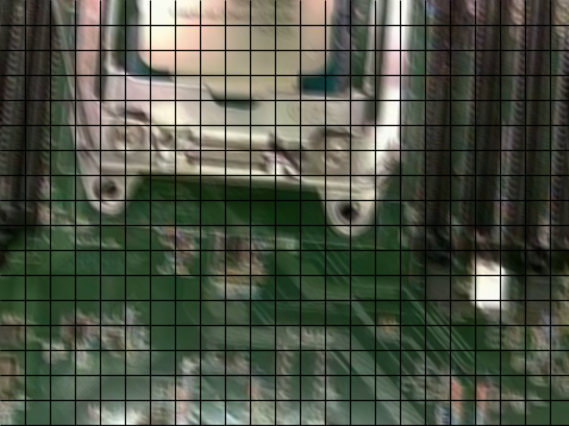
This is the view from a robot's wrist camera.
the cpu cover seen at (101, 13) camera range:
16.9cm
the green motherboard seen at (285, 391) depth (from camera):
17.0cm
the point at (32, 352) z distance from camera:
17.3cm
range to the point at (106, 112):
16.6cm
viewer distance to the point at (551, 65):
16.3cm
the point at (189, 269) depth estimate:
17.0cm
